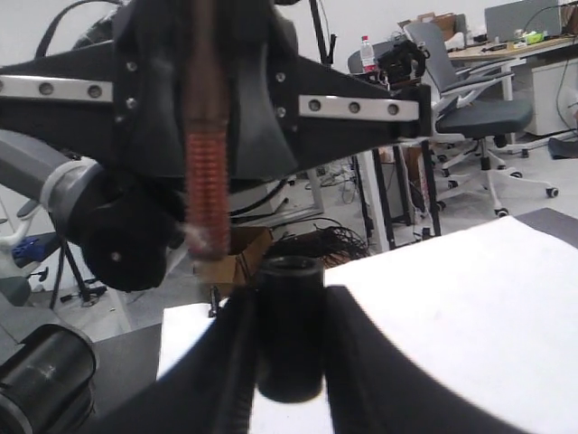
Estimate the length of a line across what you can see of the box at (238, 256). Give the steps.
Real size: about 40.2 cm
Edge pixels: (210, 286), (267, 228)
Size in the image = sqrt((267 - 210)^2 + (286 - 228)^2) = 81 px
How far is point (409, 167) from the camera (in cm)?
244.8
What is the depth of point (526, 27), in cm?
310.6
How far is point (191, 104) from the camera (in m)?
0.086
